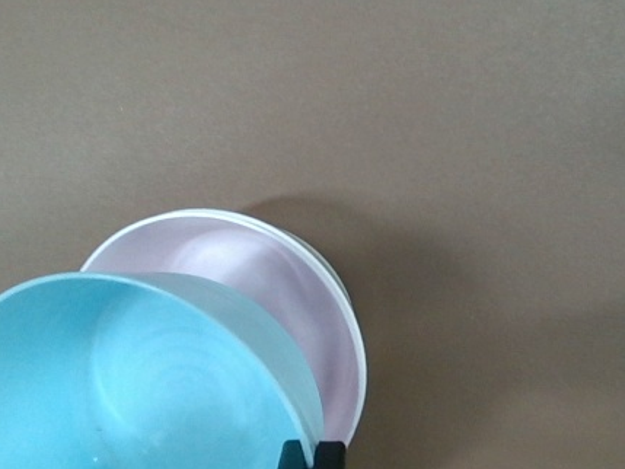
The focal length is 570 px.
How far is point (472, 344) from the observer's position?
23.4 centimetres

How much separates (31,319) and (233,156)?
0.351 feet

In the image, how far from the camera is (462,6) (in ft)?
0.712

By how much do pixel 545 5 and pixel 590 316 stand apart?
4.82 inches

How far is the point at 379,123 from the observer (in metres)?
0.230

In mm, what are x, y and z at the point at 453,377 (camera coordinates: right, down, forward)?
(61, 62, 237)

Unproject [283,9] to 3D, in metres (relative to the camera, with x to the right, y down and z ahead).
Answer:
(-0.011, -0.090, 0.232)

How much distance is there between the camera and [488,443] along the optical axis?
237mm

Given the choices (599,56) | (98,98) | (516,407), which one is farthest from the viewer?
(98,98)

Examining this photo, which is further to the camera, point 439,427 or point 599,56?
point 439,427

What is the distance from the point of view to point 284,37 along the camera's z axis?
0.234 metres

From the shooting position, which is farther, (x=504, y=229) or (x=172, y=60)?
(x=172, y=60)

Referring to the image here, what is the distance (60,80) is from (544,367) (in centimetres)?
24.3

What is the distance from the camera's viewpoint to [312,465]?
5.62 inches

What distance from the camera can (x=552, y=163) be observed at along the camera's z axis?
0.709 feet

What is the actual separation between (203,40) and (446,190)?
0.389 feet

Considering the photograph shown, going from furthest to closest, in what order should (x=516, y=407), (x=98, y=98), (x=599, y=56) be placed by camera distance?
(x=98, y=98)
(x=516, y=407)
(x=599, y=56)

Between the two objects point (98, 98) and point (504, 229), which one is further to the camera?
point (98, 98)

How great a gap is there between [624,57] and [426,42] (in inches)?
2.91

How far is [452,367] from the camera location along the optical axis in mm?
237

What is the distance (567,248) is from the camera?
21.9cm

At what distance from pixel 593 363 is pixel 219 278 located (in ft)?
0.524

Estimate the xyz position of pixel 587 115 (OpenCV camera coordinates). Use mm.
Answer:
(105, -45, 210)
